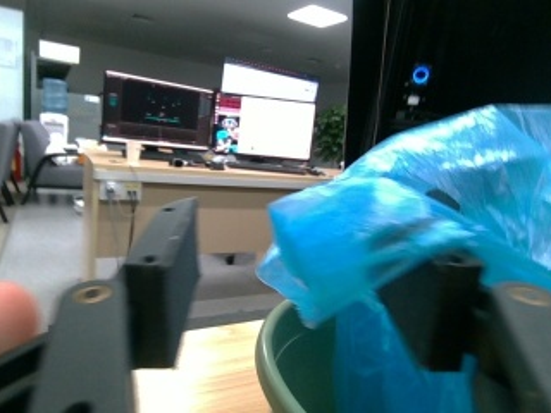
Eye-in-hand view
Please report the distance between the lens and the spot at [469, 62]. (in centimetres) 140.0 centimetres
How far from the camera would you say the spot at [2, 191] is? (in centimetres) 322.6 centimetres
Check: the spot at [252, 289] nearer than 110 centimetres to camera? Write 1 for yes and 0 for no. 0
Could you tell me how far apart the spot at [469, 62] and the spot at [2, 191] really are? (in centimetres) 369.6 centimetres
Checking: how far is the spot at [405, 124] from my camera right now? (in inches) 61.8 inches
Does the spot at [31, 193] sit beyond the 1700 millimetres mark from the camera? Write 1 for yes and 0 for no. 1
